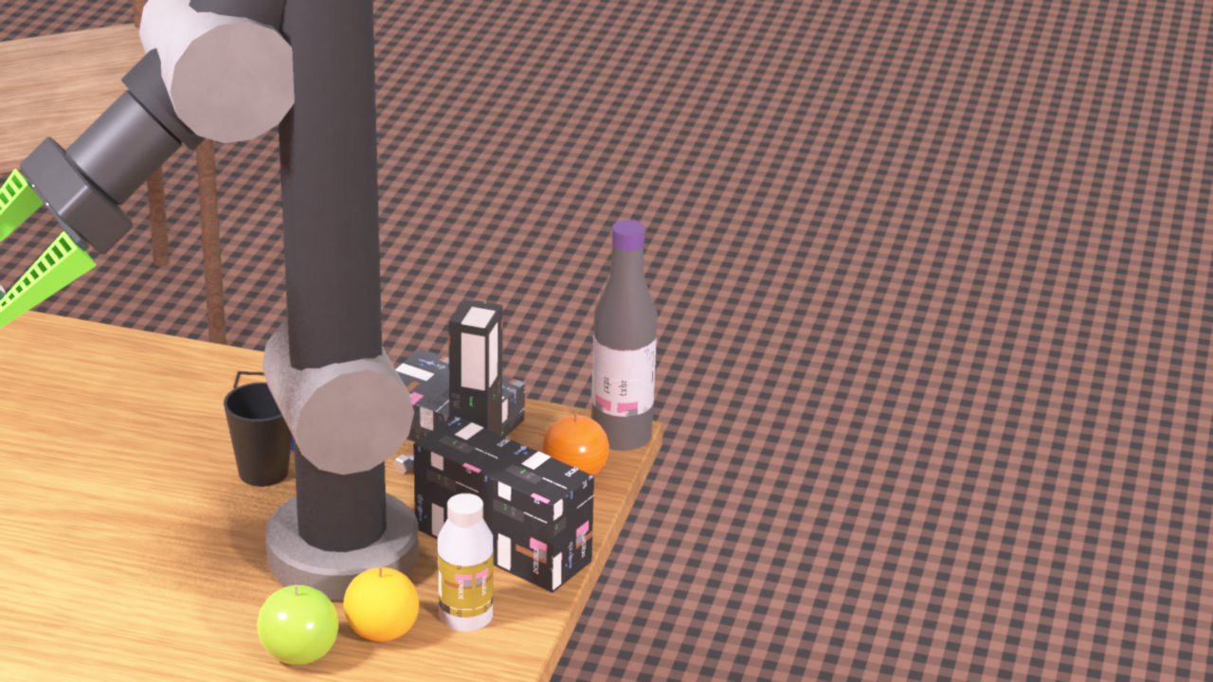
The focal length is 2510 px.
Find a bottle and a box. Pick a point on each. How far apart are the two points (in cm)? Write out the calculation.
Bottle: pixel (465, 565), depth: about 215.6 cm
Box: pixel (514, 497), depth: about 221.8 cm
Offset in the image plane: about 6.7 cm
Depth offset = 221.8 - 215.6 = 6.2 cm
Distance = sqrt(offset in the image plane^2 + depth offset^2) = sqrt(6.7^2 + 6.2^2) = 9.1 cm
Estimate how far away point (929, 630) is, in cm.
362.5
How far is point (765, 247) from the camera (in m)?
4.570
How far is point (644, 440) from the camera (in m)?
2.444
